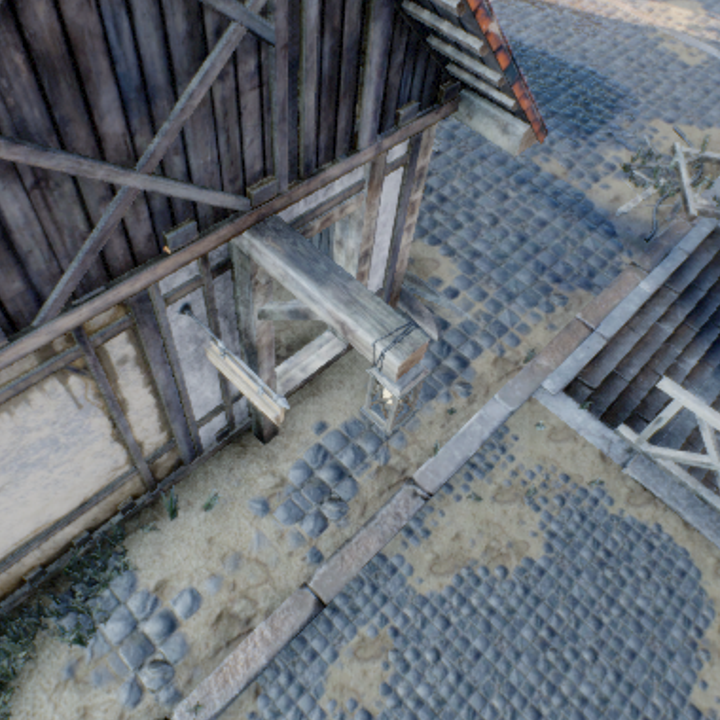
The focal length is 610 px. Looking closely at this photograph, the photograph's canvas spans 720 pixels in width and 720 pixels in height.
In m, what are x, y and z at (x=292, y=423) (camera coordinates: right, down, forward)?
(-0.70, 0.66, 6.41)

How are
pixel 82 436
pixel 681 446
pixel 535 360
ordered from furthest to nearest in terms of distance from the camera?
pixel 681 446
pixel 535 360
pixel 82 436

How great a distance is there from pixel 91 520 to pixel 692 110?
1140 cm

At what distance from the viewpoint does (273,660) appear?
516 centimetres

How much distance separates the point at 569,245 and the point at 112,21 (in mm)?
7097

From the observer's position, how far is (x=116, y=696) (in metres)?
4.92

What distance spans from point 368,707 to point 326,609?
0.83m

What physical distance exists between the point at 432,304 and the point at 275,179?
13.5 ft

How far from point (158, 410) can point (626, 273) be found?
6.24 metres

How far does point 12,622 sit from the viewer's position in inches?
196

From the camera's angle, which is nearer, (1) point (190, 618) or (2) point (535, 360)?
(1) point (190, 618)

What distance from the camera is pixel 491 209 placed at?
8.60 metres

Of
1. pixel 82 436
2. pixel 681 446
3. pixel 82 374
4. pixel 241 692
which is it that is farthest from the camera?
pixel 681 446

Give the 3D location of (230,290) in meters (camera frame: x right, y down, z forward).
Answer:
(-0.98, -0.53, 4.61)

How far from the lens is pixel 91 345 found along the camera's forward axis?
152 inches

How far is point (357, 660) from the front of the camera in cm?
521

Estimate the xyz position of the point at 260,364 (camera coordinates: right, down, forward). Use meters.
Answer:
(-0.82, 0.04, 5.05)

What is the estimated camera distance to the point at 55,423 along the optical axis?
414cm

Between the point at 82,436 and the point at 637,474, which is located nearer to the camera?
the point at 82,436

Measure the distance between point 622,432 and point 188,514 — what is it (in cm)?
452

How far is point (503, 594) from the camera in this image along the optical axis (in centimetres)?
561

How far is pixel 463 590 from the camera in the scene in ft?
18.4

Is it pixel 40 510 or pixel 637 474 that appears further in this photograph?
pixel 637 474
